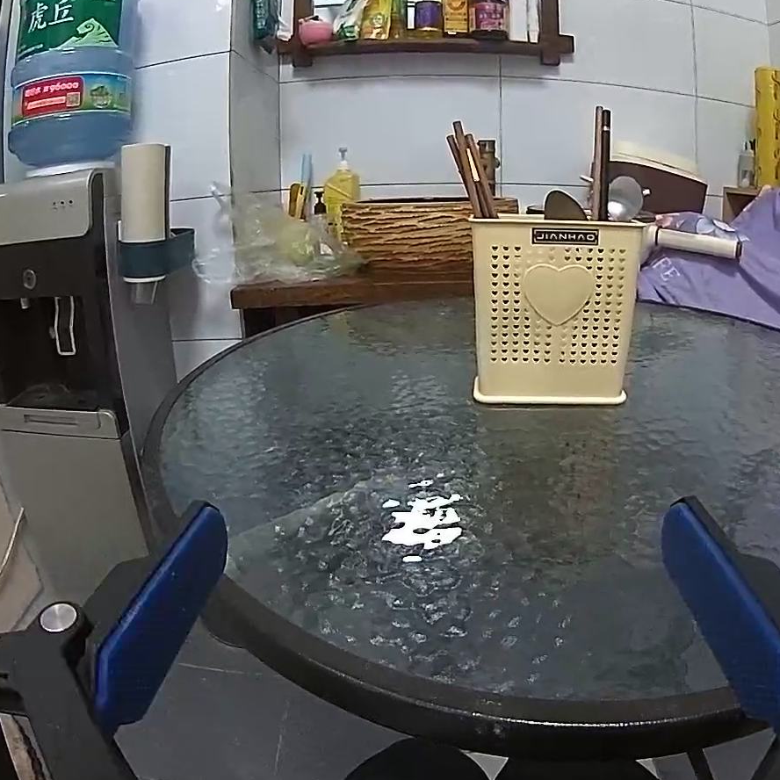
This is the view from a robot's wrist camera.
I'm about to grab the cream utensil holder at [555, 287]. How wide is it? Round it.
=> Probably around 5 inches.
